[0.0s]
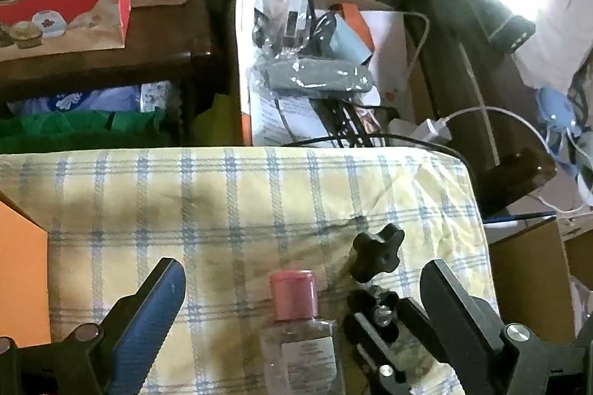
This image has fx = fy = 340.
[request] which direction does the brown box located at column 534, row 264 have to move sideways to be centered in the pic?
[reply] left
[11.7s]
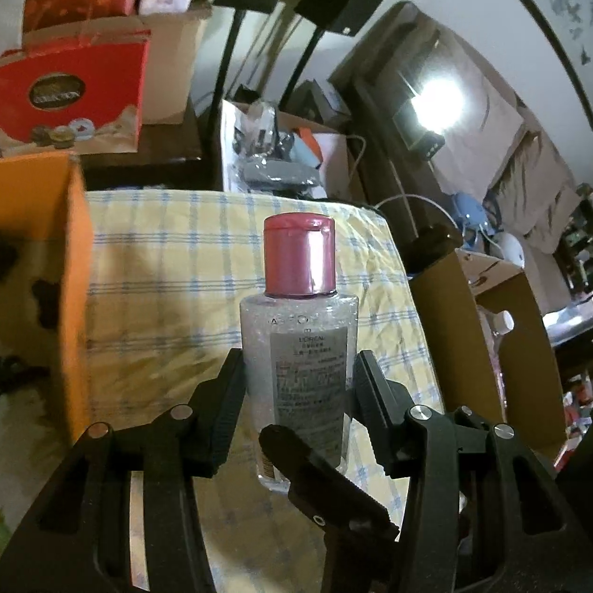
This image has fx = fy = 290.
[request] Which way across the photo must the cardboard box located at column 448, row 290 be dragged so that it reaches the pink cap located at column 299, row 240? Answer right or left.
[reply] left
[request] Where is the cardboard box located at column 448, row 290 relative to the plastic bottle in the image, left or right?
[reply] right
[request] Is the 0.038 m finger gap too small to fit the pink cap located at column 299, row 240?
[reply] no
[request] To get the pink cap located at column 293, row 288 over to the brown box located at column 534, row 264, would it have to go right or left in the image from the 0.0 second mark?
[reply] right
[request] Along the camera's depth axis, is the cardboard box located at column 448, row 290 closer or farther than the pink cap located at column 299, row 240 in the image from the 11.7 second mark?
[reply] farther
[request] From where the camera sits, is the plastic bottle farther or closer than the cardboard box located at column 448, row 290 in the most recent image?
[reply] closer
